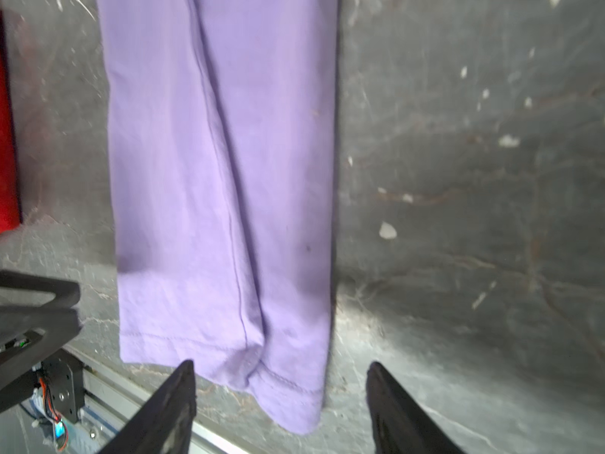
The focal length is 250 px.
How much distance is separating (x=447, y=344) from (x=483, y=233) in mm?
50

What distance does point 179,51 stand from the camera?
6.14 inches

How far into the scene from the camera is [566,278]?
105 millimetres

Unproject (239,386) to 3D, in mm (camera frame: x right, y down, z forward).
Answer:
(-39, 91, 153)

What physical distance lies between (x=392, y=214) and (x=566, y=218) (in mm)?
60

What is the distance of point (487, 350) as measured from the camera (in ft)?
0.383

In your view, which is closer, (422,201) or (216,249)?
(422,201)

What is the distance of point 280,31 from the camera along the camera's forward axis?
0.132 meters

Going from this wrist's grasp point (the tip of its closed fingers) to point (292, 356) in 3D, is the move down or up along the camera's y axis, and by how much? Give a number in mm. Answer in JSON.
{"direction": "down", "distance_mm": 18}

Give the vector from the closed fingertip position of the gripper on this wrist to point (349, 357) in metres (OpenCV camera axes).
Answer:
(0.034, 0.016, 0.047)

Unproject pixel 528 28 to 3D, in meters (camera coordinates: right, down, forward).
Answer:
(0.082, -0.068, 0.101)

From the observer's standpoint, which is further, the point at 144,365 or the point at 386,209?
the point at 144,365

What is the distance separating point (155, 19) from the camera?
0.531ft

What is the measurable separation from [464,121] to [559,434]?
123 mm

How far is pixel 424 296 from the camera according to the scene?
124 millimetres

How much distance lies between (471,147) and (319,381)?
12.8 centimetres

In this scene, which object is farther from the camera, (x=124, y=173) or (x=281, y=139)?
(x=124, y=173)

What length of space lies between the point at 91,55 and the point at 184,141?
0.448 ft

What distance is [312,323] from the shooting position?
13.9 cm

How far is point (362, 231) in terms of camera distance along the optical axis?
0.431 ft

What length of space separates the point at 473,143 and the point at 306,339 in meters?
0.117

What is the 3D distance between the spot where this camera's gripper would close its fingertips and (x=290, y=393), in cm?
5.9

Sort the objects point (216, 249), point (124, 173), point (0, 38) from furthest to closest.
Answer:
1. point (0, 38)
2. point (124, 173)
3. point (216, 249)

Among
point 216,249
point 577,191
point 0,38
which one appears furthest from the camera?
point 0,38

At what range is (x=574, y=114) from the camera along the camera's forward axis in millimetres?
99

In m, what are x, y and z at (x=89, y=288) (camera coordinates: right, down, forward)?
(-0.216, 0.058, 0.240)

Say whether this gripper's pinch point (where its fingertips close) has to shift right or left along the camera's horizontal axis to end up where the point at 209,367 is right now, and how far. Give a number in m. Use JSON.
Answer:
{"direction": "left", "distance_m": 0.054}
